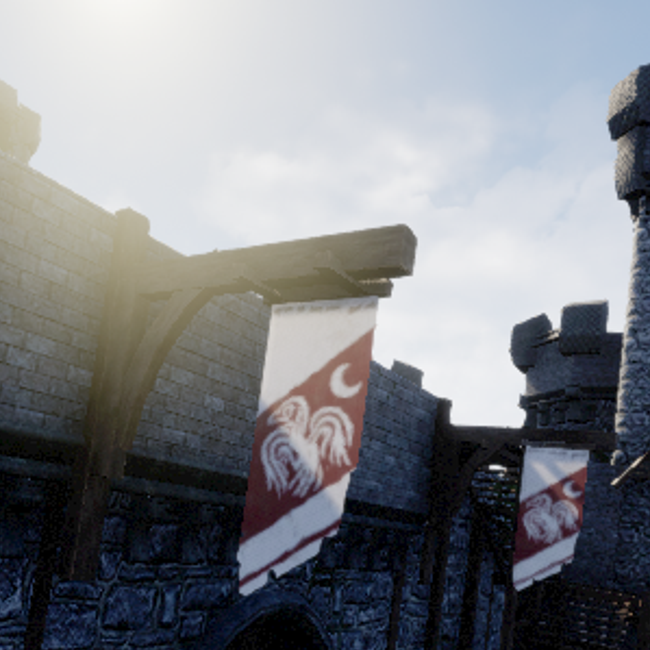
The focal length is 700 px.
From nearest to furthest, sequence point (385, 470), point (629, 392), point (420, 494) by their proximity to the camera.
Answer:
point (385, 470)
point (420, 494)
point (629, 392)

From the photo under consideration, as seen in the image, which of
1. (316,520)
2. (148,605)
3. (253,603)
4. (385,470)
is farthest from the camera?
(385,470)

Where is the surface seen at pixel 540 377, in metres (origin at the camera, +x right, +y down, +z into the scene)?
(8.62, 2.46, 31.56)

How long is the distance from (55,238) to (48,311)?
0.75 m

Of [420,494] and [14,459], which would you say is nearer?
[14,459]

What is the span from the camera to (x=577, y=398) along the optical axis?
95.8ft

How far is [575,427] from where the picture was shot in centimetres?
2943

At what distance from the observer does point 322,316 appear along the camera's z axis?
6607 mm

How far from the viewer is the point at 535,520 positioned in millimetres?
14048

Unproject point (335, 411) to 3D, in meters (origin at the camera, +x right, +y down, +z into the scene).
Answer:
(0.06, 0.79, 6.24)

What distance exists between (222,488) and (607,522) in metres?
17.4

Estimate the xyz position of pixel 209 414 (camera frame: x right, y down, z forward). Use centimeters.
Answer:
(-153, 118, 897)

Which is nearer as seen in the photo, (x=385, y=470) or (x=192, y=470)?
(x=192, y=470)

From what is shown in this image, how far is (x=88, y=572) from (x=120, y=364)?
2239 mm

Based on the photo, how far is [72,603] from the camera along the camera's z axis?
733 centimetres

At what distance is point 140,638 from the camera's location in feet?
27.1

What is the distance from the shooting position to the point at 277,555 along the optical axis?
6076 mm

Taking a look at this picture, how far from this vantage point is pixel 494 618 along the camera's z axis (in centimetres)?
2102

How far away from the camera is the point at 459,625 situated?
18467mm

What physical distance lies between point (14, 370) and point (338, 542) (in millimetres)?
8227

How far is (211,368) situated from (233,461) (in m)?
1.37

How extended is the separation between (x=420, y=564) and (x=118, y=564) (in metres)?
8.83

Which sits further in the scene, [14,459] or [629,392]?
[629,392]
